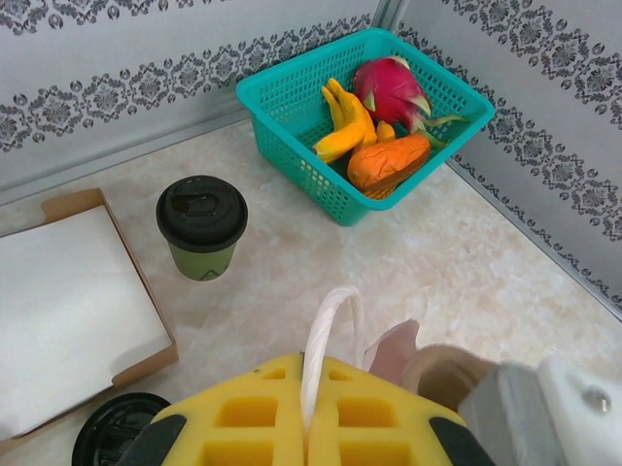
[INFO] TCP lateral offset to the takeout coffee at pixel (201, 225): left: 9.9 centimeters
[INFO] the cardboard box at pixel (136, 282) sideways distance from gripper: left: 18.2 centimeters
[INFO] forward fingertip travel left to the takeout coffee at pixel (201, 225): 25.6 centimeters
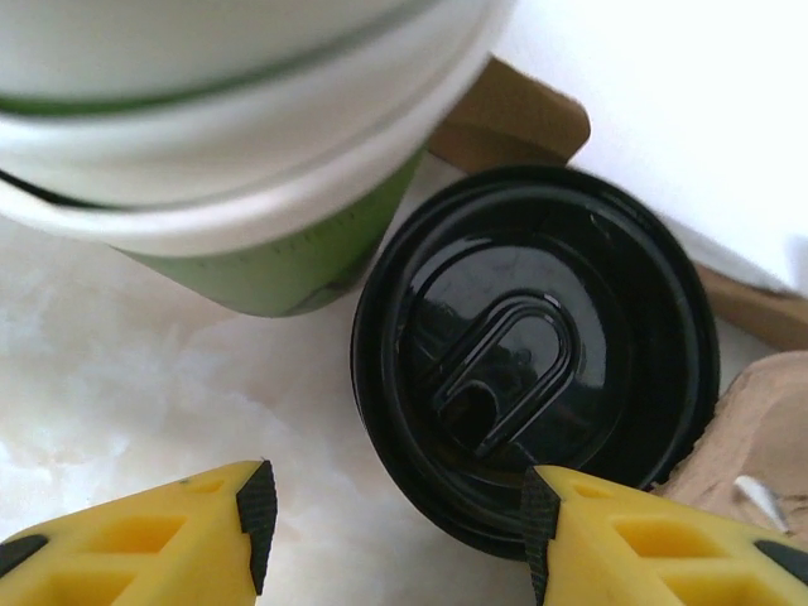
[INFO] TCP lateral offset to the black lid at pixel (537, 360): right: 3.6 centimeters
[INFO] forward fingertip travel left to the black lid at pixel (537, 360): 4.1 centimeters
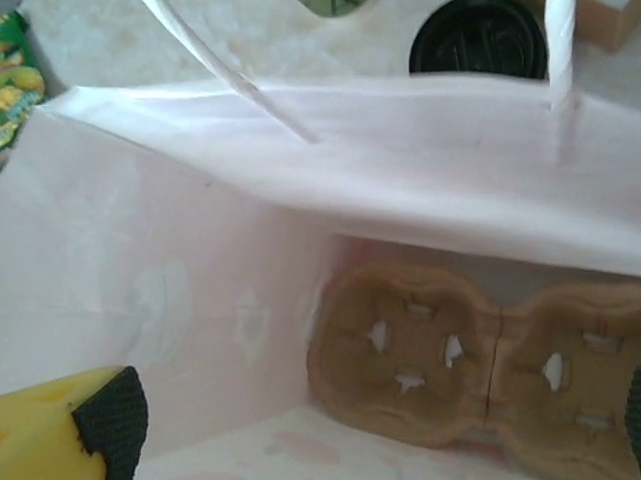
[INFO] TCP lateral offset to the brown cardboard cup carrier at pixel (509, 363): right: 6.9 centimeters
[INFO] forward fingertip travel left to the loose black lid at pixel (478, 39): 31.0 centimeters
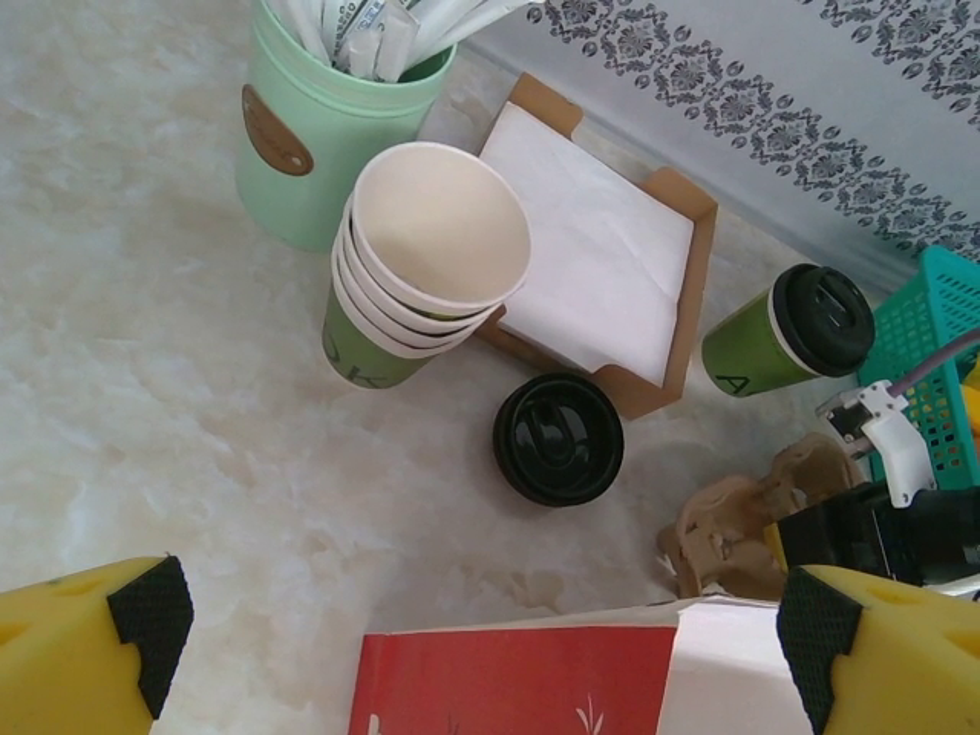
[INFO] TCP lateral offset to the red-and-white paper bag at pixel (521, 680): right: 1.1 centimeters
[INFO] forward fingertip travel left to the loose black lid at pixel (559, 438): 28.9 centimeters
